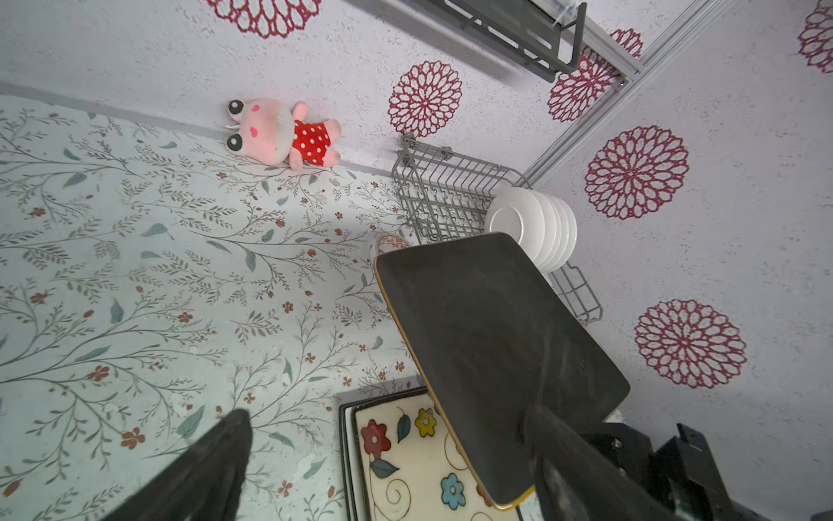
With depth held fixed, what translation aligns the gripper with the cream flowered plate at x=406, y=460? Right by 21 mm, then down by 297 mm.
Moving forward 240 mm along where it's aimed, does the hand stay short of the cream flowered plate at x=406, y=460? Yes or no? No.
